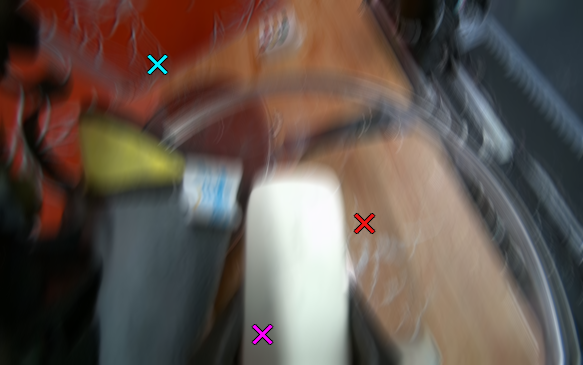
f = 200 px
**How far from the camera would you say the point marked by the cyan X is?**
613 mm

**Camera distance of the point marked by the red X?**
294 mm

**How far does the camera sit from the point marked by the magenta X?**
70 mm

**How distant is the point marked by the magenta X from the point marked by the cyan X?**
770 mm

